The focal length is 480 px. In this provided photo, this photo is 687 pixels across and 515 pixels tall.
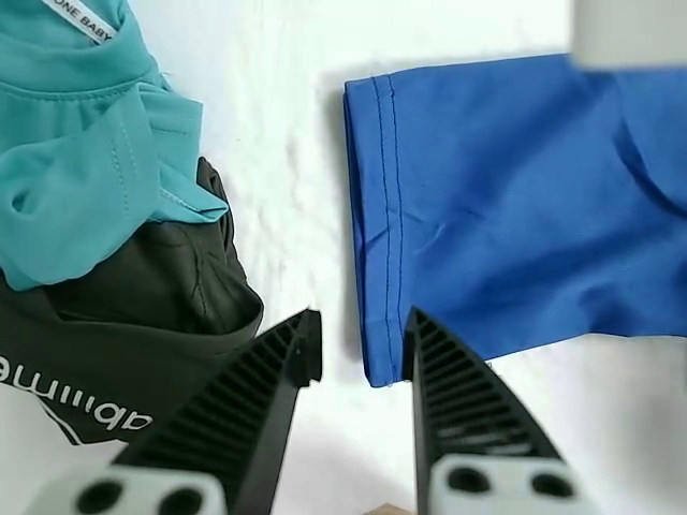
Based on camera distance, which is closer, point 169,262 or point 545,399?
point 169,262

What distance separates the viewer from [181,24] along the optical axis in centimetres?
23.6

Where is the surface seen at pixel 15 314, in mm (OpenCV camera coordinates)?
(-139, 24, 207)

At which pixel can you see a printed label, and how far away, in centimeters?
(81, 19), 20.2 centimeters

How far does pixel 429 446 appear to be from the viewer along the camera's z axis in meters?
0.086

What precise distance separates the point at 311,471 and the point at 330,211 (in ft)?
0.505

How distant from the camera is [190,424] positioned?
8.9 centimetres

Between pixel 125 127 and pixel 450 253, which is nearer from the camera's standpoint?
pixel 125 127

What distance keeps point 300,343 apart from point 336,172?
0.479 ft

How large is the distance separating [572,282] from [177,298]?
192 millimetres

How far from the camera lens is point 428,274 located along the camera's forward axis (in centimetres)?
25.2

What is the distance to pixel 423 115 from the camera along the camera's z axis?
23.5 cm

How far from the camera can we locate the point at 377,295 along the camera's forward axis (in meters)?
0.249

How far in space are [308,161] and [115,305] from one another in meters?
0.117

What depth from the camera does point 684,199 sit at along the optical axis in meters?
0.240

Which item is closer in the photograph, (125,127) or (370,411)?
(125,127)

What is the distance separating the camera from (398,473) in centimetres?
28.4

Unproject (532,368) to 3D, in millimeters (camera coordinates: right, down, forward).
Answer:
(104, 61, 266)

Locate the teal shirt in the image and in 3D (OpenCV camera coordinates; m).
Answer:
[86, 140], at (-0.098, -0.045, 0.186)
